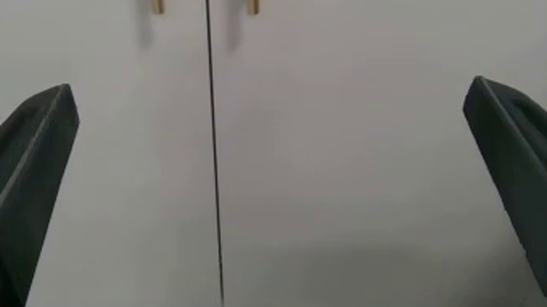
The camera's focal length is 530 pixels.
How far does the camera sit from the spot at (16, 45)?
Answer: About 0.439 m
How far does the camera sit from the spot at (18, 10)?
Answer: About 0.419 m
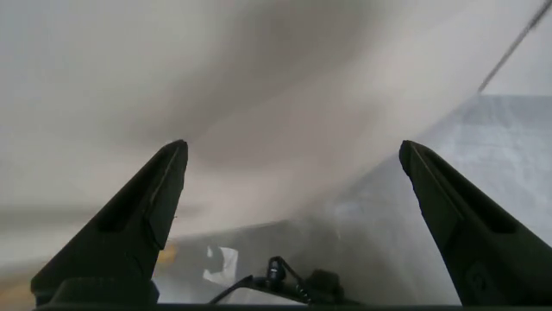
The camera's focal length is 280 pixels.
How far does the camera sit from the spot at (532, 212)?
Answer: About 0.533 m
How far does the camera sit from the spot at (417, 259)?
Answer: About 0.595 m
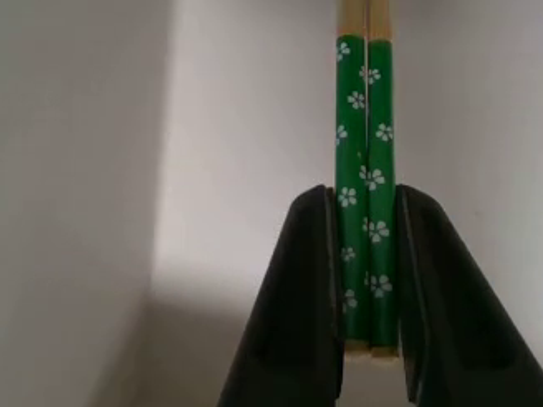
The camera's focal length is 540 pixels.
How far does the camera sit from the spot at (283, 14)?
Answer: About 0.240 m
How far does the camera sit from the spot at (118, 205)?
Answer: About 0.235 m
